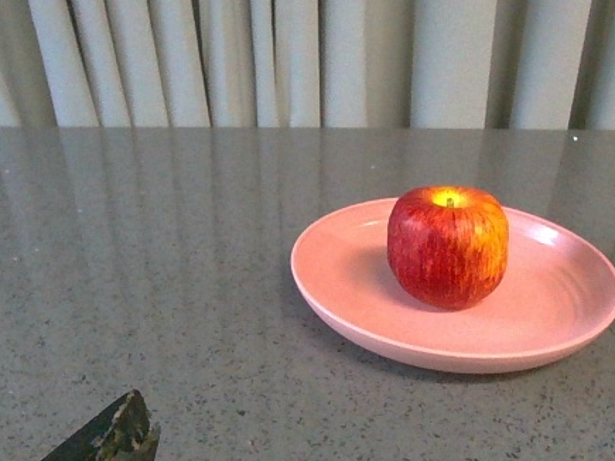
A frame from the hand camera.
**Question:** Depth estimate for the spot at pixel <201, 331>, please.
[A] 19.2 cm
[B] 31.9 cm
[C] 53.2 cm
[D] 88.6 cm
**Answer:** [B]

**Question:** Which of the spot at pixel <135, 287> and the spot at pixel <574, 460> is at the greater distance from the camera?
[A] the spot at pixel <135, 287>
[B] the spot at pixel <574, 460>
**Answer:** [A]

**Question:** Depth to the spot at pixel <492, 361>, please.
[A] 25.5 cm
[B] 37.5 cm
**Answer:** [A]

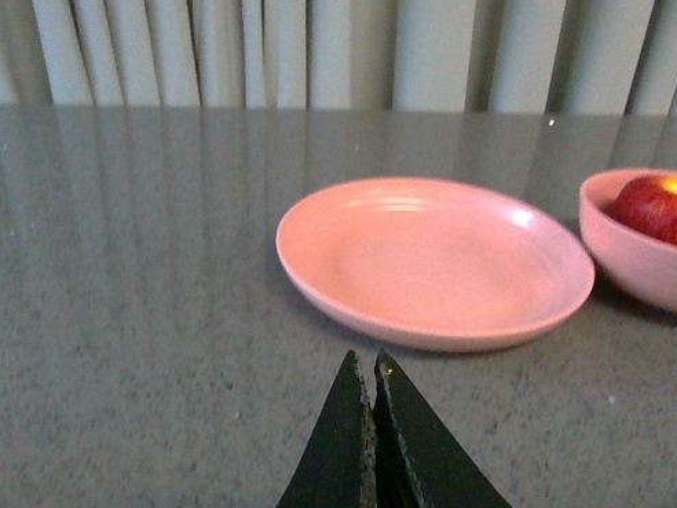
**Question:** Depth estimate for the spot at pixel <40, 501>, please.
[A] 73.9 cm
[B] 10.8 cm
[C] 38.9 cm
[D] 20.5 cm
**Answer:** [D]

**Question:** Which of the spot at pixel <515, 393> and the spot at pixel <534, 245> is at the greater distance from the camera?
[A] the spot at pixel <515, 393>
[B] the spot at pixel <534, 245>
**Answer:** [B]

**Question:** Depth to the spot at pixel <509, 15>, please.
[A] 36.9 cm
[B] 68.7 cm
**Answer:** [B]

